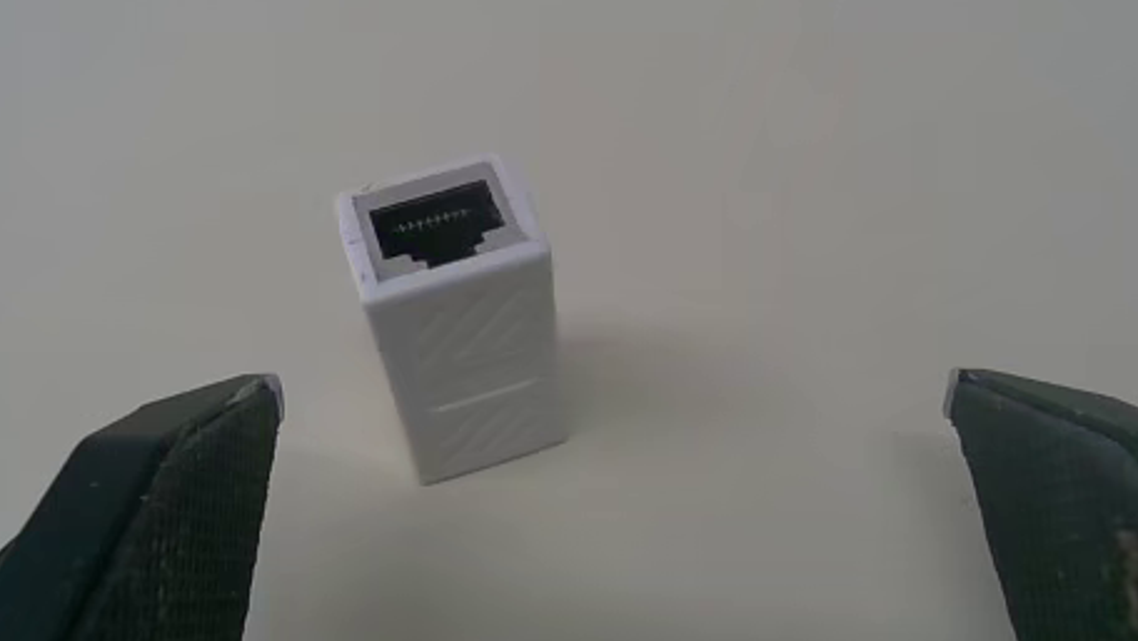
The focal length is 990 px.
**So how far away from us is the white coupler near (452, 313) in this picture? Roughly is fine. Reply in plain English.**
The white coupler near (452, 313) is at a depth of 101mm.

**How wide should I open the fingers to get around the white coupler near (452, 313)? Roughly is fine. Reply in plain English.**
The real width of the white coupler near (452, 313) is roughly 19mm.

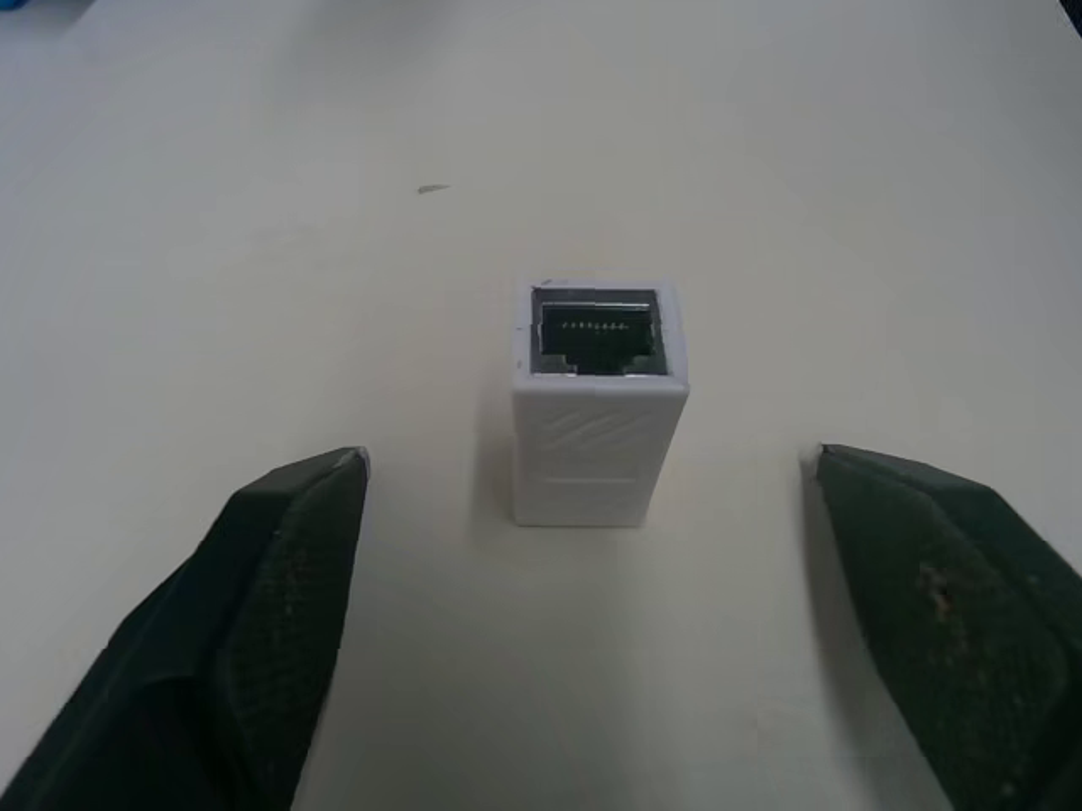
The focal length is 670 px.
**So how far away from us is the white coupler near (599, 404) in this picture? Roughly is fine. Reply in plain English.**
The white coupler near (599, 404) is at a depth of 79mm.

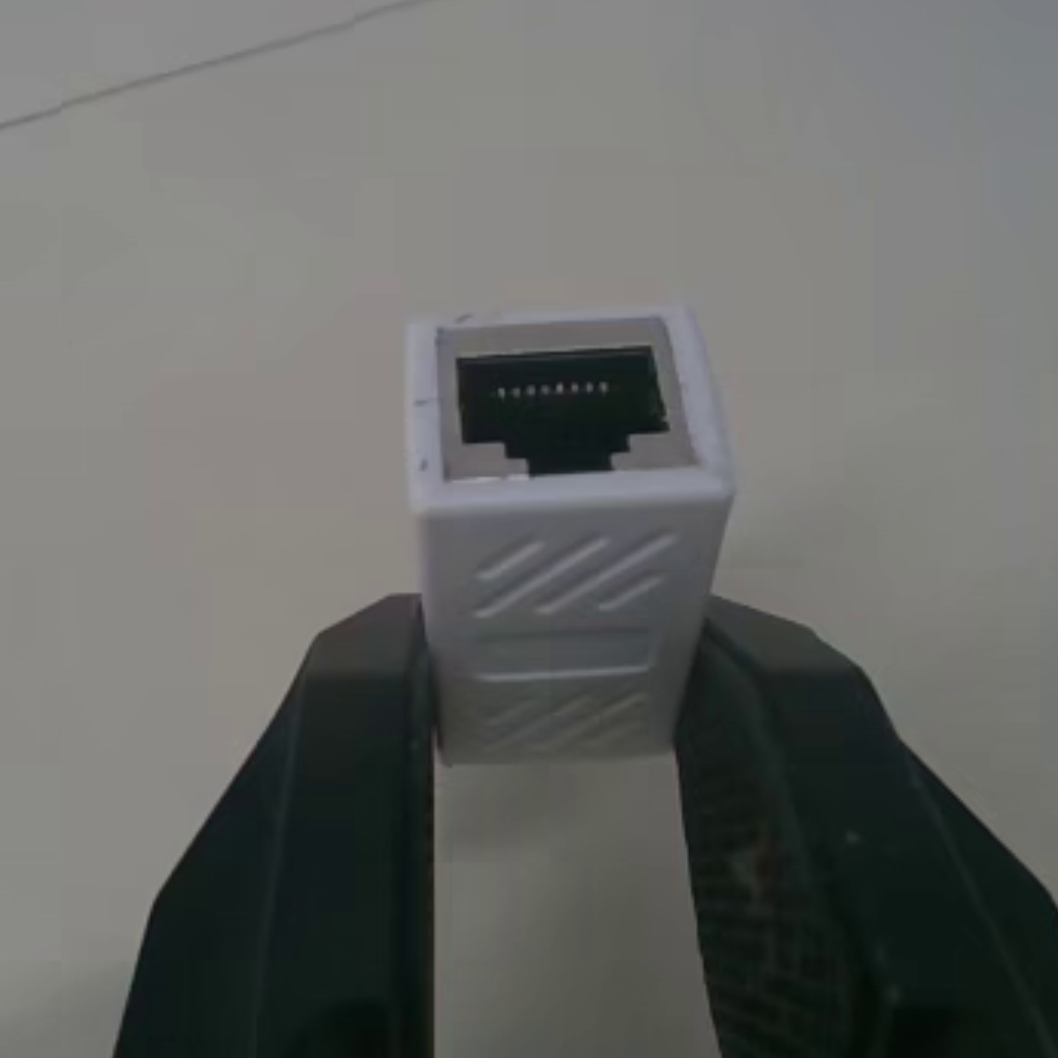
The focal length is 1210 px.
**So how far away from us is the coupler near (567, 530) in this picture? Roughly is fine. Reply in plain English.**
The coupler near (567, 530) is at a depth of 80mm.

